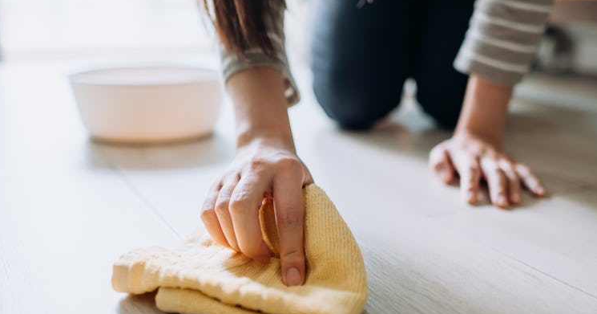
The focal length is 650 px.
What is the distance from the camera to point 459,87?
4.26 feet

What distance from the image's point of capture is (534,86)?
189cm

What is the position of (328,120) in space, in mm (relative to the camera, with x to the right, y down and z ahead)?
(64, -77, 1371)

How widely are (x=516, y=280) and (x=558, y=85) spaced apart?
1.47m

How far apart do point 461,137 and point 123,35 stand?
9.25 feet

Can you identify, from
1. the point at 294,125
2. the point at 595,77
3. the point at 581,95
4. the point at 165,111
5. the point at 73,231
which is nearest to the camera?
the point at 73,231

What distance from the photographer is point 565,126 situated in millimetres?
1349

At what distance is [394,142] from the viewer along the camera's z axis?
118 centimetres

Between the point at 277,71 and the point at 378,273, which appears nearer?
the point at 378,273

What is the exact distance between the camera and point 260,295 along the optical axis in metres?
0.47

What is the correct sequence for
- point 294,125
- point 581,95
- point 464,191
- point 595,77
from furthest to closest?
point 595,77, point 581,95, point 294,125, point 464,191

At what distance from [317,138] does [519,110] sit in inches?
22.7

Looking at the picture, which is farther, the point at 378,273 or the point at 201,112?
the point at 201,112

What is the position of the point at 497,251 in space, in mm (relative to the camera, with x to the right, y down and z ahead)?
(201, 96, 660)

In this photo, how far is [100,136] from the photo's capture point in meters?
1.13

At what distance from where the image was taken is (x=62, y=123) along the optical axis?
1.30 metres

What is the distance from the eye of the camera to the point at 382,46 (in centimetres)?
132

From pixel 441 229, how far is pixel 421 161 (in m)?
0.33

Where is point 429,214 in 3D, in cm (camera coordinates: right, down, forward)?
(16, 7, 78)

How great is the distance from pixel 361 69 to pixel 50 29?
2.53m

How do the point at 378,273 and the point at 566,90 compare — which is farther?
the point at 566,90

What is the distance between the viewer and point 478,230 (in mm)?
721

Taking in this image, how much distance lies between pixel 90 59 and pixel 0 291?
215 centimetres
